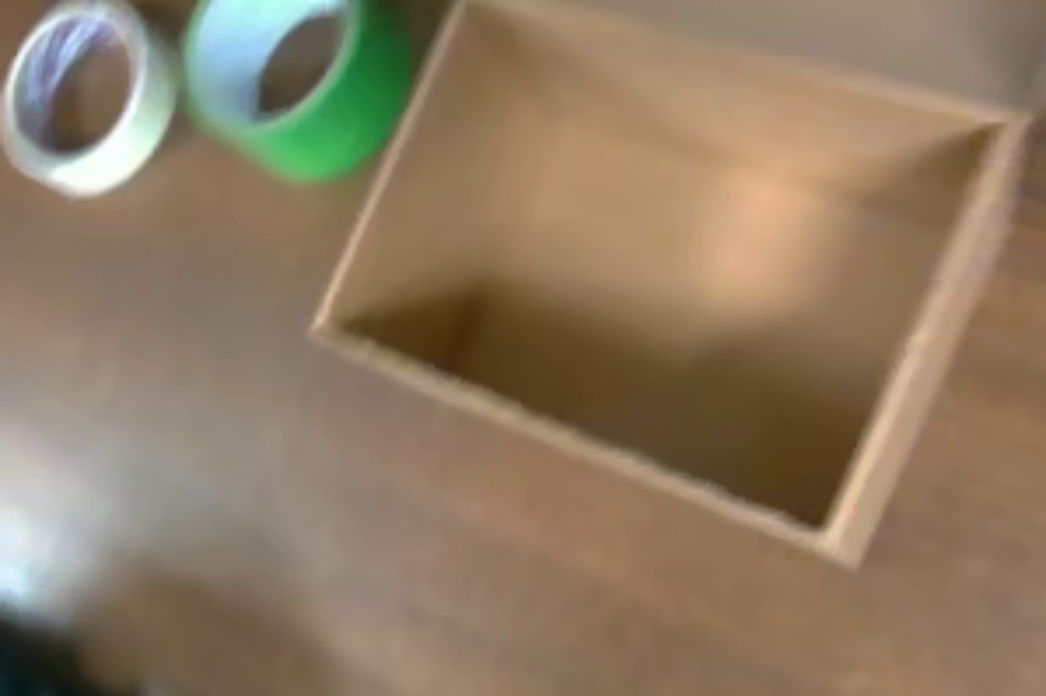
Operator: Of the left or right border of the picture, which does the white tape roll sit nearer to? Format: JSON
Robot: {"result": "left"}
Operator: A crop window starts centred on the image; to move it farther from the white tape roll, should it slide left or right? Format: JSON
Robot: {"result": "right"}
